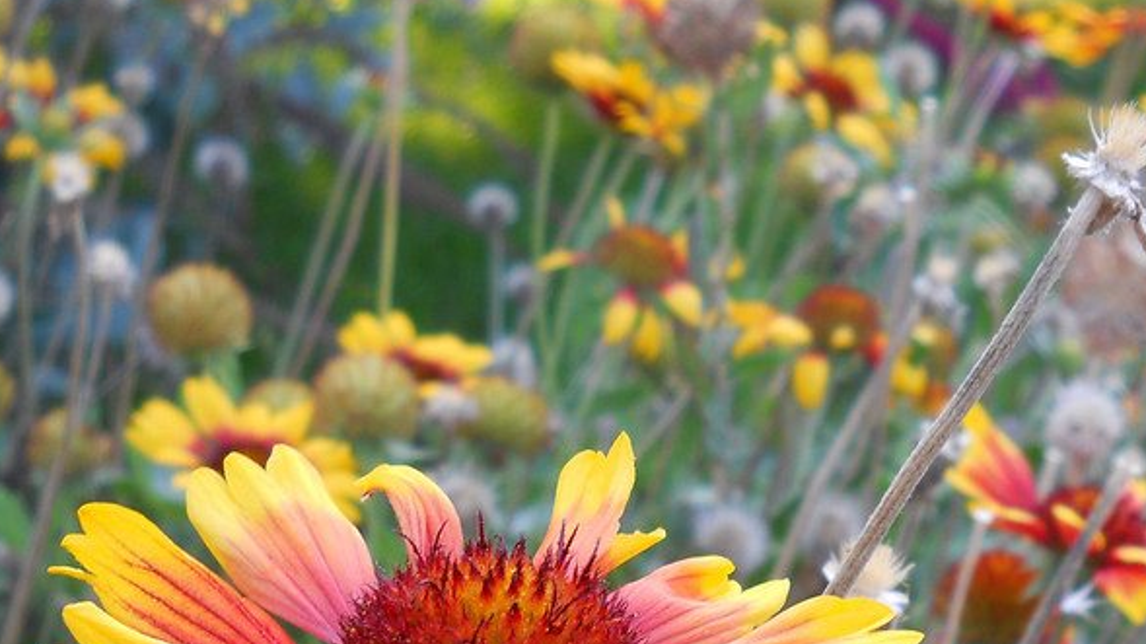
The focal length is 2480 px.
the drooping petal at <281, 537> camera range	21.5 cm
